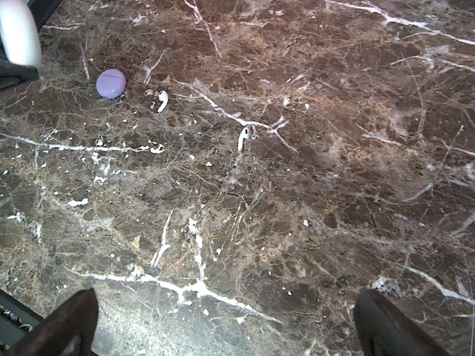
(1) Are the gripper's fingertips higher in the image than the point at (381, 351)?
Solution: yes
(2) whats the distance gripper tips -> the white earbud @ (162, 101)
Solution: 37.1 cm
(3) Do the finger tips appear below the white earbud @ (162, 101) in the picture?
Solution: yes
